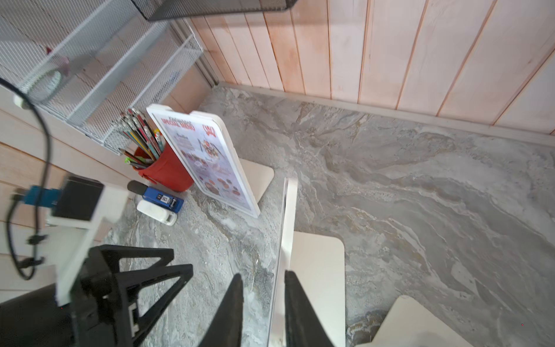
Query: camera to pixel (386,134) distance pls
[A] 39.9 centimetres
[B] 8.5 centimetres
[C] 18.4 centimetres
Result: [A]
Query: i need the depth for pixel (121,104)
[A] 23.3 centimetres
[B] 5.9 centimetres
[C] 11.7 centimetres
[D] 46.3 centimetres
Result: [D]
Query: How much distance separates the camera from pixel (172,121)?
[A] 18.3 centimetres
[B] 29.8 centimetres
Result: [B]
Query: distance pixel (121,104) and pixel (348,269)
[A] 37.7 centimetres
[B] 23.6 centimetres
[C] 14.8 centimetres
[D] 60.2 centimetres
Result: [D]
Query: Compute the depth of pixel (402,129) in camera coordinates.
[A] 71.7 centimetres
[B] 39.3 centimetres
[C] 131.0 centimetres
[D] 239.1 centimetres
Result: [B]
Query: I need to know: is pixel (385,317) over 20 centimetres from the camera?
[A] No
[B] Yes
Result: [B]
